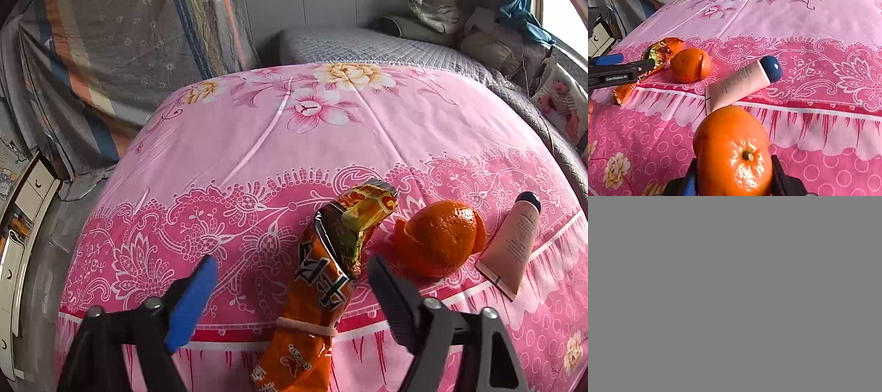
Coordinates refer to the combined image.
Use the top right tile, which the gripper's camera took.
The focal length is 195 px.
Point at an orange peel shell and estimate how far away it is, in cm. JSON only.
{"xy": [734, 162], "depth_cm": 9.3}
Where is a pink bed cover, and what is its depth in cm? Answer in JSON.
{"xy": [845, 77], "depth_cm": 19.9}
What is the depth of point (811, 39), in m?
0.256
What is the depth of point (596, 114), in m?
0.293
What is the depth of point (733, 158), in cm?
9.4
